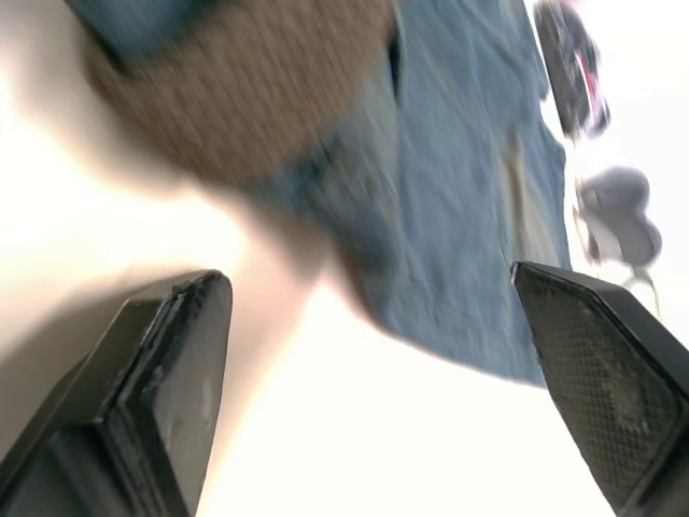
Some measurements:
**Question:** How far does the camera sit from point (75, 292)?
**Answer:** around 8.0 centimeters

**Question:** Identify the one closer to the camera: point (301, 442) or point (126, 203).
**Answer:** point (126, 203)

**Question:** I want to know how far point (283, 472) is from the camera.
**Answer:** around 10.6 centimeters

**Question:** how about point (96, 151), is it farther than 5 centimeters from the camera
(Y/N)
**Answer:** Y

**Question:** Tell me the distance from the viewpoint to point (427, 210).
**Answer:** around 16.1 centimeters

**Question:** Camera-to-point (193, 238) range?
**Answer:** around 9.8 centimeters

